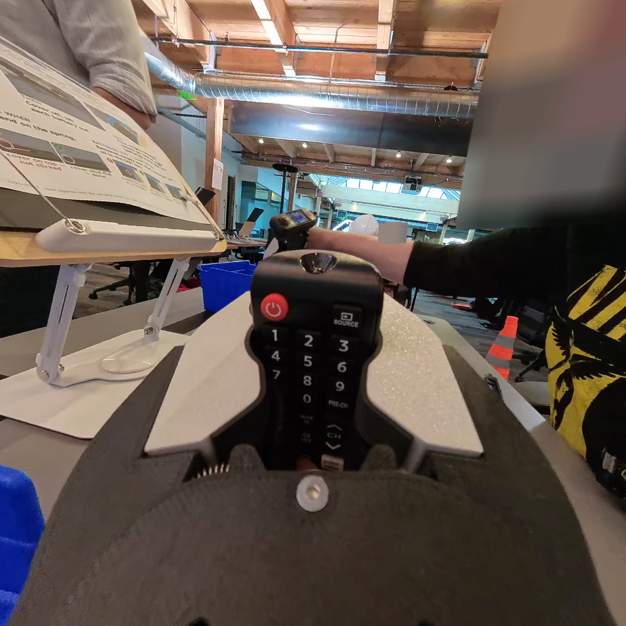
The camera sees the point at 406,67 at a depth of three hundred forty-two centimetres.
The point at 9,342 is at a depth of thirty-six centimetres.
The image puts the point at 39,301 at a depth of one hundred forty-five centimetres.
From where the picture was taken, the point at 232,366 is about eight centimetres away.
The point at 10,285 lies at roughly one hundred eight centimetres from the camera.
